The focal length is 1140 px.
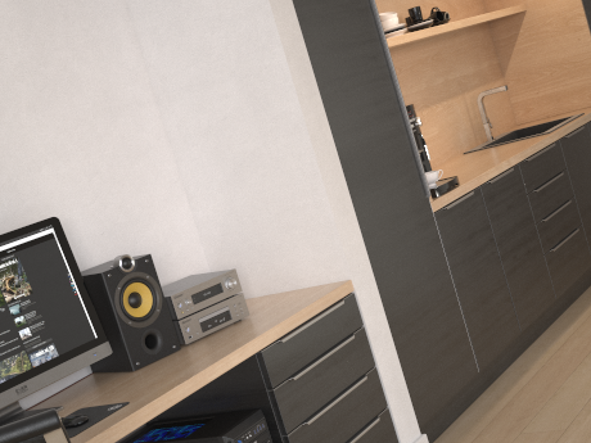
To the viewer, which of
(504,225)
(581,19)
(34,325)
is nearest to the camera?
(34,325)

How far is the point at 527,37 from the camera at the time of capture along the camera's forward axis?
22.8ft

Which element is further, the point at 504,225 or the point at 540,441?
the point at 504,225

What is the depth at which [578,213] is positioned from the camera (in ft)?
19.7

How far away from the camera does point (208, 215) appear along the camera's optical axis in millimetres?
4273

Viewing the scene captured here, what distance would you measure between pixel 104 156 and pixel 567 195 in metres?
2.85

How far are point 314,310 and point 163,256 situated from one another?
66 centimetres

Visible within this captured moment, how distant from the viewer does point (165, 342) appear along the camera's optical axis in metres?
3.64

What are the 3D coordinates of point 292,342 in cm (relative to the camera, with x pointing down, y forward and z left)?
(39, 366, 1)

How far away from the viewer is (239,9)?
3.98 m

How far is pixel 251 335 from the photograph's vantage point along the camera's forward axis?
11.7 feet

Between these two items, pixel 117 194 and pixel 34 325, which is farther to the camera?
pixel 117 194

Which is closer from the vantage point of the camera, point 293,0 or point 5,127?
point 5,127

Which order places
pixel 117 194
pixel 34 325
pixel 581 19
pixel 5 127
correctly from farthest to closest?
1. pixel 581 19
2. pixel 117 194
3. pixel 5 127
4. pixel 34 325

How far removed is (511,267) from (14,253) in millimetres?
2565

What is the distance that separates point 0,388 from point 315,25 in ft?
5.77

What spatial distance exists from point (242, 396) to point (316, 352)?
32cm

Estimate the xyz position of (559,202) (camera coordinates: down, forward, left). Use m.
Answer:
(-0.10, 5.81, -1.35)

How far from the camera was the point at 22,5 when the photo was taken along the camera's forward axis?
3.79 metres

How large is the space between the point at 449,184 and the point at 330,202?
0.98 m

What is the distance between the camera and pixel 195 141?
4220mm

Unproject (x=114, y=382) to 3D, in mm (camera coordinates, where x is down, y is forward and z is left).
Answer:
(491, 3484, 552)

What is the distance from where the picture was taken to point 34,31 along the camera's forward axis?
381 centimetres
